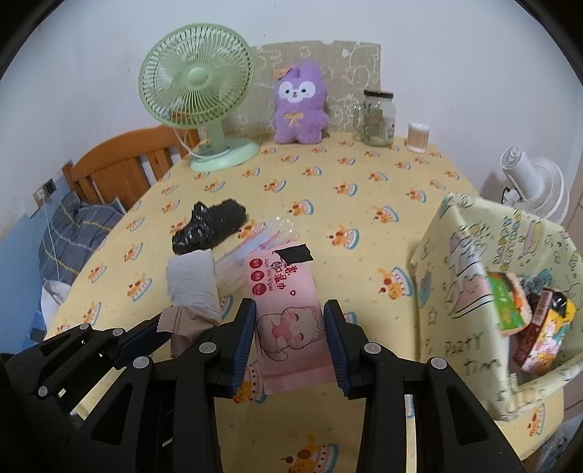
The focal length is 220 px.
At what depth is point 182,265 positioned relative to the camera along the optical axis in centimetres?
14.7

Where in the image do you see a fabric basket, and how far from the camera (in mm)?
(463, 275), 100 mm

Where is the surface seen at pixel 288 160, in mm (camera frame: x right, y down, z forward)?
(-3, -182, 435)

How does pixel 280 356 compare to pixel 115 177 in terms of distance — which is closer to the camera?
pixel 280 356

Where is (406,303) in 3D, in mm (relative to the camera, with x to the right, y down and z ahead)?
(110, 51, 187)

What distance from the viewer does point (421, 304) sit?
16.3 centimetres

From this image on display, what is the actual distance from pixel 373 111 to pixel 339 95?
0.453ft

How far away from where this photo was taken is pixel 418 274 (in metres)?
0.183

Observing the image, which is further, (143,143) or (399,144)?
(143,143)

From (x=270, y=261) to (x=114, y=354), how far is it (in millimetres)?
110

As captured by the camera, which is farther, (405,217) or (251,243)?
(405,217)

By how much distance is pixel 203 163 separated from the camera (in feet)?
1.466

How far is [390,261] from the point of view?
22.5 centimetres

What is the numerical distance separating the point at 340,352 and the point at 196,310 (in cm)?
8.4

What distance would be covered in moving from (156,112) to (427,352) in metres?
0.496

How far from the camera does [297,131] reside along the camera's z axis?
479 mm

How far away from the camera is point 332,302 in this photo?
0.373ft

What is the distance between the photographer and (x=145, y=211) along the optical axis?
35.9 cm
